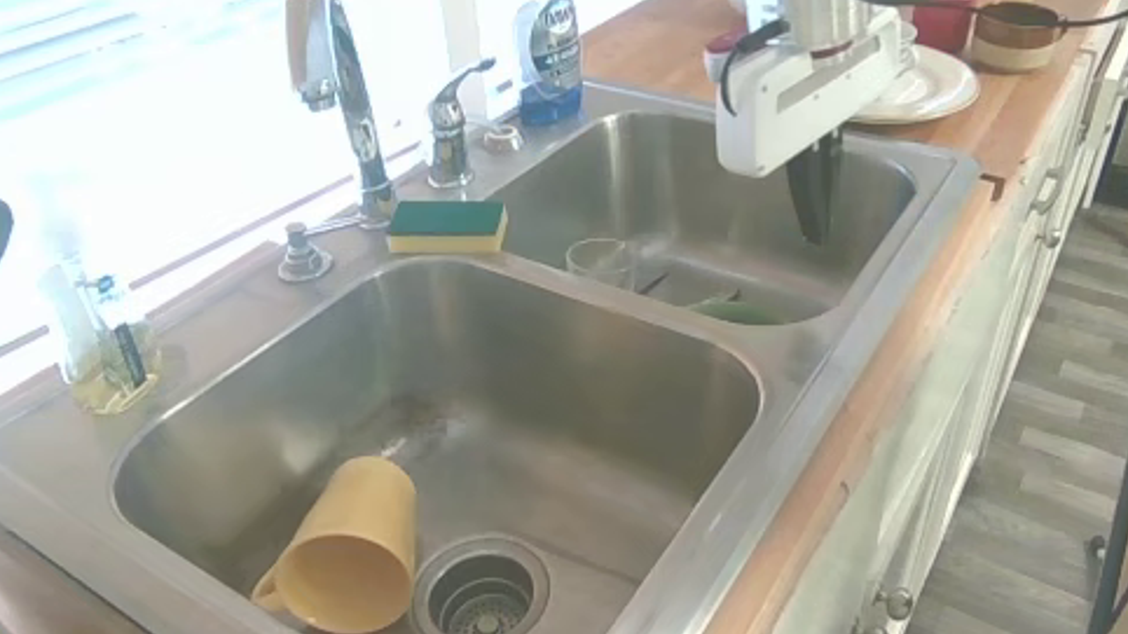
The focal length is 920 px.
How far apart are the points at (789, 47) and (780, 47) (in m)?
0.007
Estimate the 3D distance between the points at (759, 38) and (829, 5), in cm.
5.2
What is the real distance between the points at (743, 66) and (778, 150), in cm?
6.9
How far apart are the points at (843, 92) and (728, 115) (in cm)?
12.0
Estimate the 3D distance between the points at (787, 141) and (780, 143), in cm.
0.9
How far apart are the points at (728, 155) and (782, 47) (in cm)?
8.5
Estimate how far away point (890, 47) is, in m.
0.738
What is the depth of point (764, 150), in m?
0.650
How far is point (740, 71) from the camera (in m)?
0.631
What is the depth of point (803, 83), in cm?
67.0
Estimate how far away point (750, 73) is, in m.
0.627
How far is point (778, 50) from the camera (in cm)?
65.2
